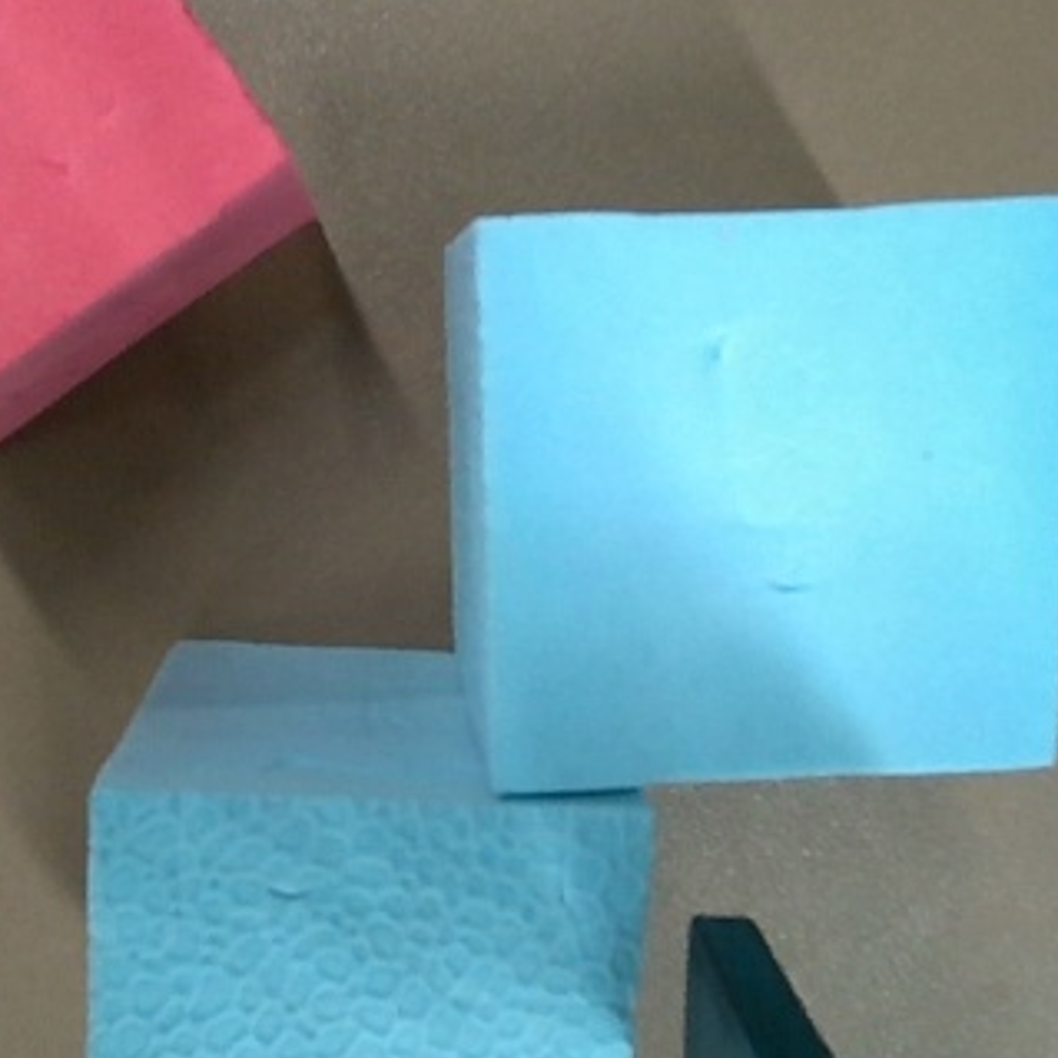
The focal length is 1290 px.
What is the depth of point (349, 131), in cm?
18.4
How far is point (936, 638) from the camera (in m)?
0.133
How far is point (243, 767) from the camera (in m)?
0.143
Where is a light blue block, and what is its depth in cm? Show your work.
Pixel: (366, 960)
Endpoints: (92, 962), (636, 970)
Apparent span = √((636 - 92)² + (970 - 962)²) = 544 px
True span ≈ 5.8 cm
Distance = focal length × true span / apparent span = 1290 × 5.8 / 544 = 13.8 cm
